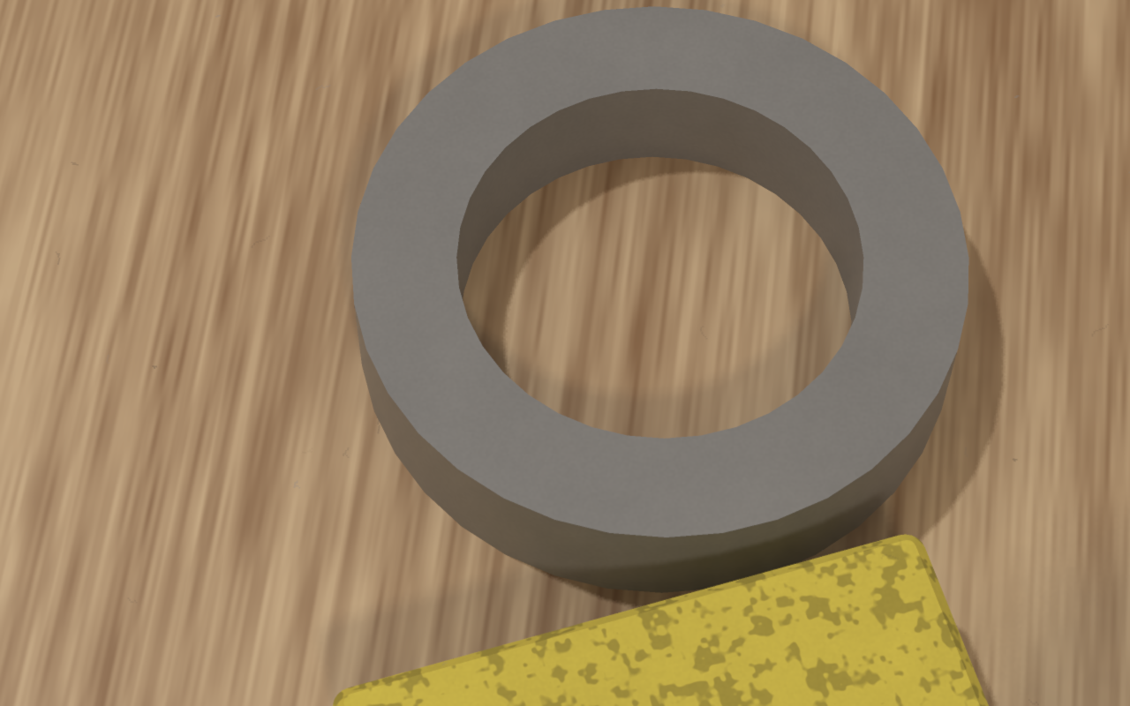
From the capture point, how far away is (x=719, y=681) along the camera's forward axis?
1.510 feet

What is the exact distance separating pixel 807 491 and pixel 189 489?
117 millimetres

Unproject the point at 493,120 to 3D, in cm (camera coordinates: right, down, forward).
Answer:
(-1.4, -4.5, 52.2)

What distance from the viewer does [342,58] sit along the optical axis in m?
0.558

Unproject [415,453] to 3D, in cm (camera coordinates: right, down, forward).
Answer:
(-2.7, 1.8, 50.0)

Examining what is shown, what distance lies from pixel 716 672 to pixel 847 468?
1.91 inches

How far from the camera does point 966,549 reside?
19.88 inches

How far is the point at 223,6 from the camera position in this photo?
56.4 cm

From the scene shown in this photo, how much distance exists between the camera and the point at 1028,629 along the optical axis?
0.497 metres

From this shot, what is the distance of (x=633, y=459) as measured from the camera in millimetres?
487

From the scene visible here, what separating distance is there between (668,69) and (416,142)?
5.2 centimetres

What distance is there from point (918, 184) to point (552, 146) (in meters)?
0.072

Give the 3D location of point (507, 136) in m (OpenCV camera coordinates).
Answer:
(-0.011, -0.041, 0.520)

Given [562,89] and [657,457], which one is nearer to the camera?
[657,457]

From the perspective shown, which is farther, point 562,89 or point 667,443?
point 562,89

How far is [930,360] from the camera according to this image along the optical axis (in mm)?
497

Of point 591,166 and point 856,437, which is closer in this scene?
point 856,437

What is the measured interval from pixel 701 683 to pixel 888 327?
81 millimetres

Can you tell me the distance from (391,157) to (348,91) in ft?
0.136

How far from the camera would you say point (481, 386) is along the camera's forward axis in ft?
1.620

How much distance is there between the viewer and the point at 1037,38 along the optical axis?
561mm
